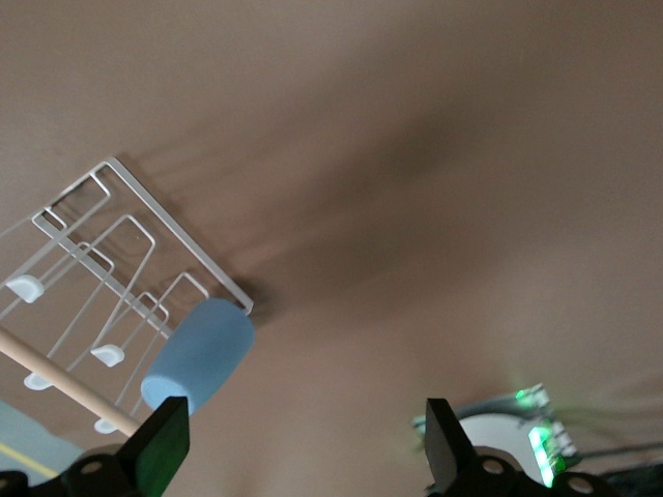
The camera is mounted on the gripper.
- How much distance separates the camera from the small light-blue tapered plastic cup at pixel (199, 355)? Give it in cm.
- Depth: 38 centimeters.
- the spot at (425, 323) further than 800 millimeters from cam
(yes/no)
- no
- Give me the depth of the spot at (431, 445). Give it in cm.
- Somewhere near 14 centimeters.
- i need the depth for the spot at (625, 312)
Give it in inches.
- 18 inches.
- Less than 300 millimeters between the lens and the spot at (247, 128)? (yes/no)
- no
